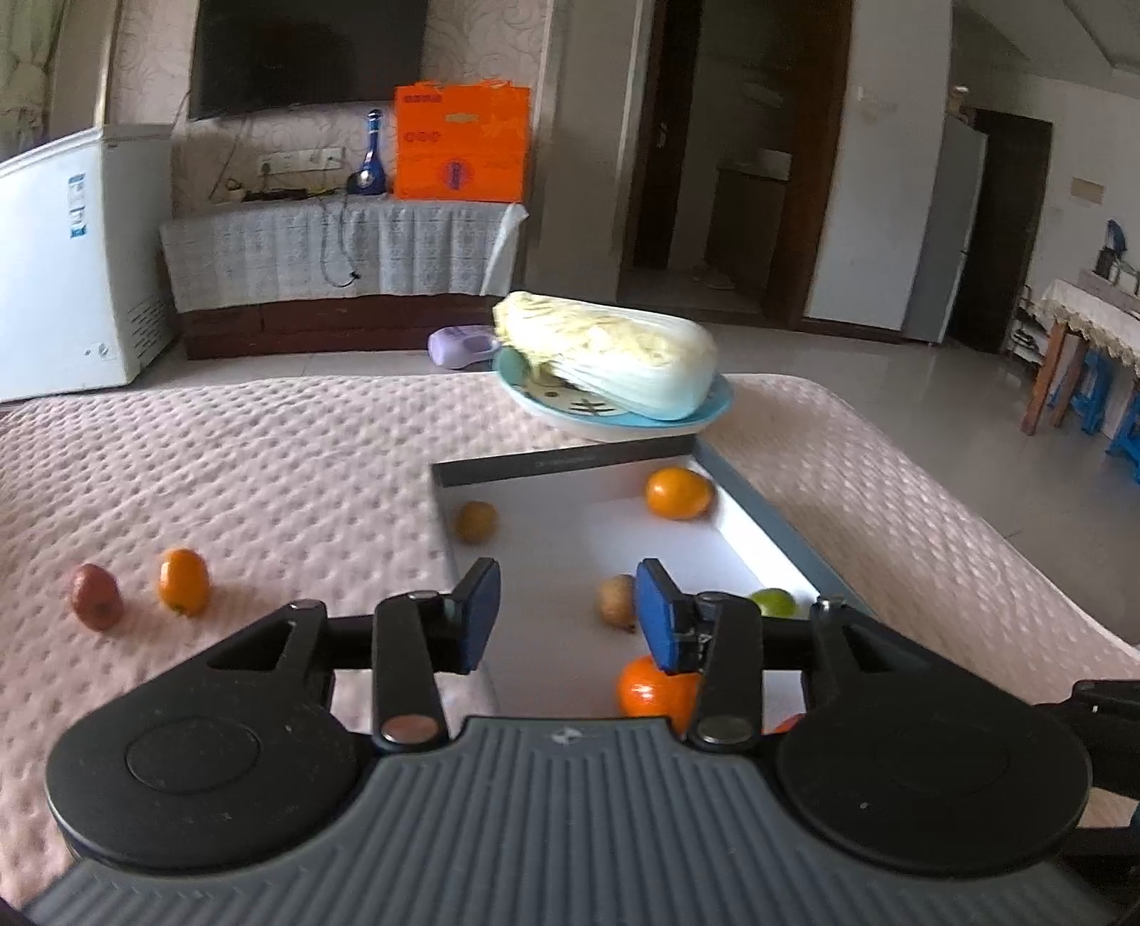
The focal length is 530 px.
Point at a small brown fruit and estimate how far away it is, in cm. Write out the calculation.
Position in the image: (477, 521)
Endpoints: (475, 501), (475, 545)
Span in pixels = 545 − 501 = 44 px
Physical span ≈ 2.5 cm
Depth = focal length × physical span ÷ span in pixels = 530 × 2.5 ÷ 44 = 30.1 cm
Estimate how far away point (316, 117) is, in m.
1.552
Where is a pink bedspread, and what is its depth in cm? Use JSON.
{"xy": [285, 470], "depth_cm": 33.3}
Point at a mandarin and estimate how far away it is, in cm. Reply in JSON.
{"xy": [652, 694], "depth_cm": 18.4}
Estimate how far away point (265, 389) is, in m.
0.430
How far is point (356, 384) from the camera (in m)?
0.455
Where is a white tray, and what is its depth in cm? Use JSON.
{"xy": [563, 459], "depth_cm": 31.6}
